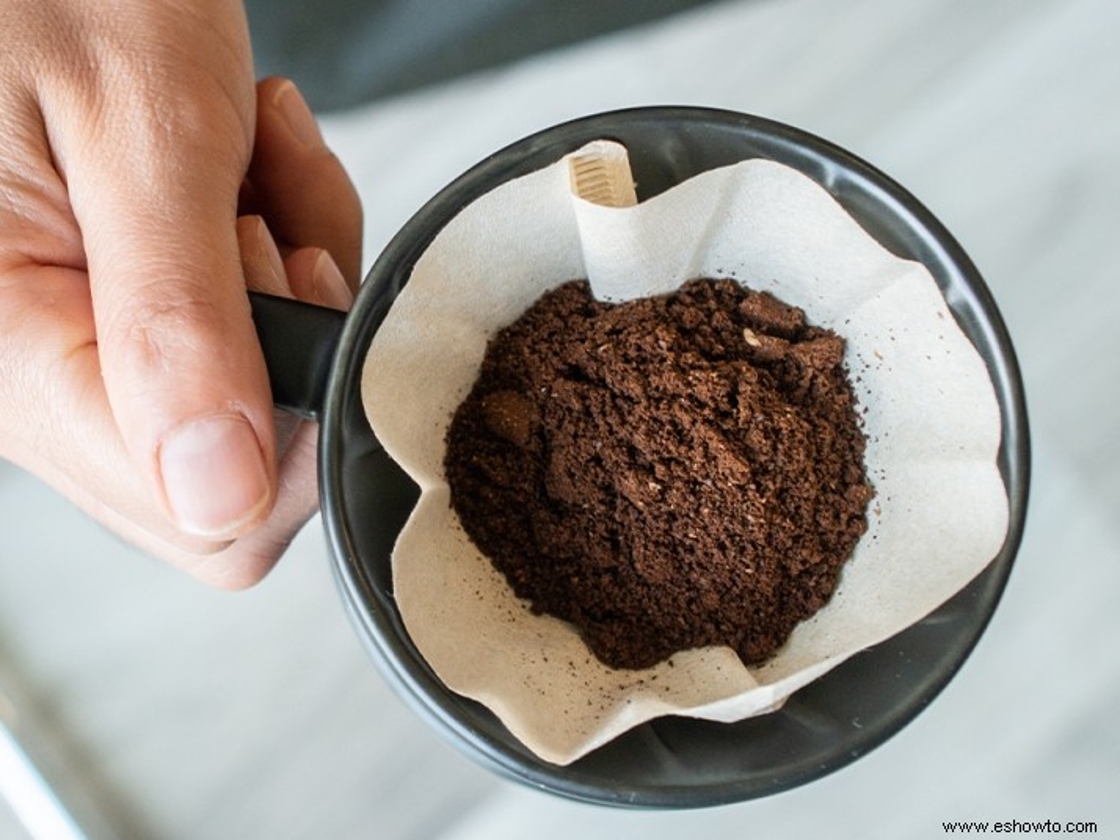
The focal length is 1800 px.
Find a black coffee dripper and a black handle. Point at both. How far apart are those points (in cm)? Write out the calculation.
Black coffee dripper: pixel (391, 497), depth: about 29.3 cm
Black handle: pixel (297, 350), depth: about 29.7 cm
Difference in the image plane: about 2.9 cm
Depth difference = 29.7 - 29.3 = 0.4 cm
Straight-line distance = sqrt(difference in the image plane^2 + depth difference^2) = sqrt(2.9^2 + 0.4^2) = 2.9 cm
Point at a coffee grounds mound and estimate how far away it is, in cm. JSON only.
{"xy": [662, 467], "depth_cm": 28.6}
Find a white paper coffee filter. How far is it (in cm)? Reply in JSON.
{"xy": [650, 260], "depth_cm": 29.8}
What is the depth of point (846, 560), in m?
0.295
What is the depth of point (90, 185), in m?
0.318
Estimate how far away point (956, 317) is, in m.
0.280
